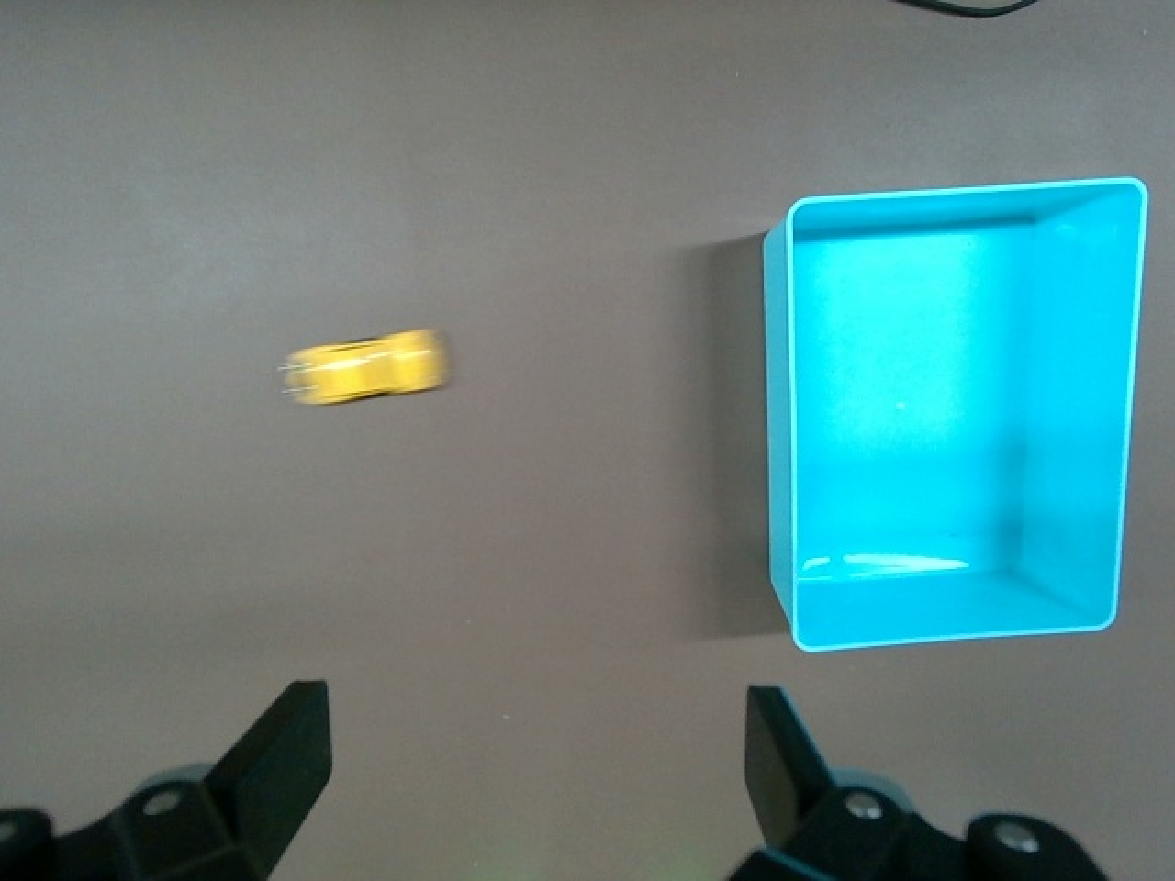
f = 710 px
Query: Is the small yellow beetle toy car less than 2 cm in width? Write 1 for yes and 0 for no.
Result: 0
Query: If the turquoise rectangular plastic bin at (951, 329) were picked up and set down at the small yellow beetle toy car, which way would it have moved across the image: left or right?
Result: Left.
